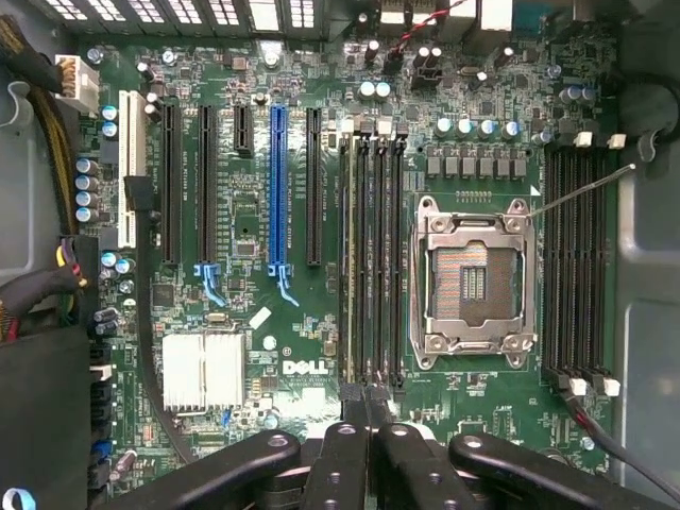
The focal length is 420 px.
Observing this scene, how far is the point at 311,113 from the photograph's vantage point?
9.34 inches

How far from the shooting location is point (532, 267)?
25.2cm

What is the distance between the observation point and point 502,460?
92 mm

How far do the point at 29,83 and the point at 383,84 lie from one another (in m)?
0.179

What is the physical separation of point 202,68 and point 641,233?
0.902 feet

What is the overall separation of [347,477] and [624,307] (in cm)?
23.9

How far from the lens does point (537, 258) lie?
0.831 feet

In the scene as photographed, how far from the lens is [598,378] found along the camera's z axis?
0.779 feet

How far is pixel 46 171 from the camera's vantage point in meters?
0.221

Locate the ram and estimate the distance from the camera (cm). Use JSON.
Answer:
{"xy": [346, 256], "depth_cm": 23.8}

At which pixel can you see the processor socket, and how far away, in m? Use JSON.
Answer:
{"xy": [473, 275], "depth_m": 0.249}

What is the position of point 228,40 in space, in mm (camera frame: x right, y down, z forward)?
(-64, -128, 242)

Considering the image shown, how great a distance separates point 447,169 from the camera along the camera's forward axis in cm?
24.3

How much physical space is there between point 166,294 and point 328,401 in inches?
4.47

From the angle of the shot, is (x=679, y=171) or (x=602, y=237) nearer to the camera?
(x=679, y=171)

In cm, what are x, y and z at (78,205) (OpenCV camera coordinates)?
(-14.8, -3.1, 23.6)

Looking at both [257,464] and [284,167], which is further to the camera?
[284,167]

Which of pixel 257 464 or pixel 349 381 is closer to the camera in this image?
pixel 257 464

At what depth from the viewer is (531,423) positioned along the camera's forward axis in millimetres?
255
